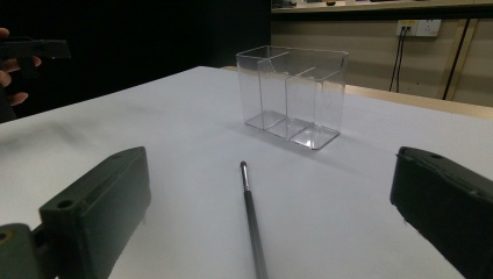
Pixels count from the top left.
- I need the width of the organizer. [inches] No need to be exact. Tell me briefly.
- 5 in, roughly.
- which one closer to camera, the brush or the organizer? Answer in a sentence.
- The closer one is the brush.
